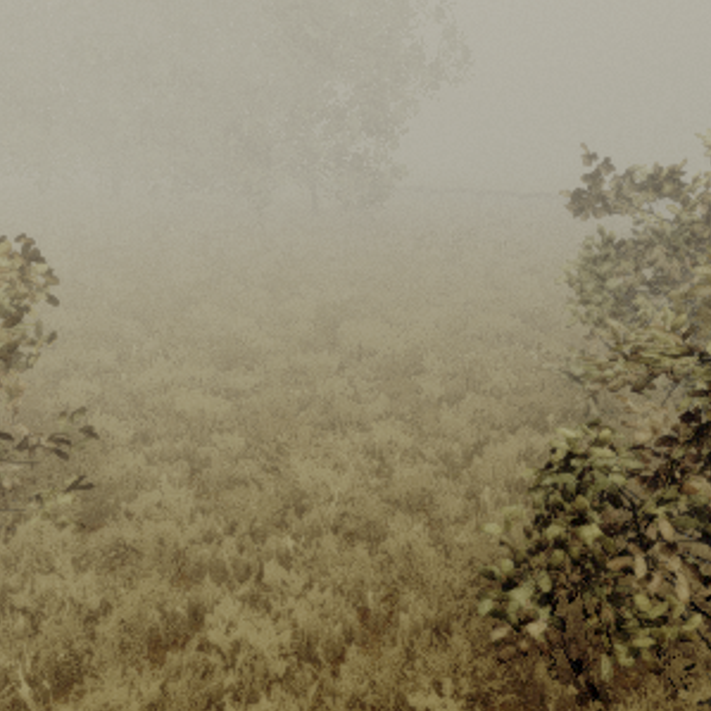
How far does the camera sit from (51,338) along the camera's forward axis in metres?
7.37

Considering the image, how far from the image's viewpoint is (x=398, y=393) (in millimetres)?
10452

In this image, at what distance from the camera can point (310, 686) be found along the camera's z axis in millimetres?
5238

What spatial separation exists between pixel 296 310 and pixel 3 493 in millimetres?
7319

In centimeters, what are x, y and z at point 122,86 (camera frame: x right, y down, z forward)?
(-800, -924, 2648)

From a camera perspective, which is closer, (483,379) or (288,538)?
(288,538)

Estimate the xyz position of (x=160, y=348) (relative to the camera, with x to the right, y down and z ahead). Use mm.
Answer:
(-2993, -110, 11770)

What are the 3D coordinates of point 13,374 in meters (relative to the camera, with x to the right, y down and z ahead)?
(-3.41, 0.19, 7.66)

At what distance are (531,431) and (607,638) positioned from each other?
4693mm

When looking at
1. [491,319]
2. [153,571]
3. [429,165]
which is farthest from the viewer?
[429,165]

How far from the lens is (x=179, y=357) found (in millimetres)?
11244

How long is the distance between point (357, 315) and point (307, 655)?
969 cm

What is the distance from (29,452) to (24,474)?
58 cm

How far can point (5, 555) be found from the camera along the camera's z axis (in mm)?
5938

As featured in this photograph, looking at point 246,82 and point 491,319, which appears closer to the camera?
point 491,319

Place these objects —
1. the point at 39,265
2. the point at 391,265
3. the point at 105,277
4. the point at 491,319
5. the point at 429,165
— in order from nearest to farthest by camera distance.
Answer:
the point at 39,265 → the point at 491,319 → the point at 105,277 → the point at 391,265 → the point at 429,165

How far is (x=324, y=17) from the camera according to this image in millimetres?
23261

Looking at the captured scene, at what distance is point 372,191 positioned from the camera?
89.4 ft

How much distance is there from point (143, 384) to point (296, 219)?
58.7ft

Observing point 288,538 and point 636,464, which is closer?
point 636,464

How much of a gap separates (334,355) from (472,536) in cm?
500

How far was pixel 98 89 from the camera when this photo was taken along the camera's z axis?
2996 cm

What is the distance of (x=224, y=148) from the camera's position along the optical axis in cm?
2826
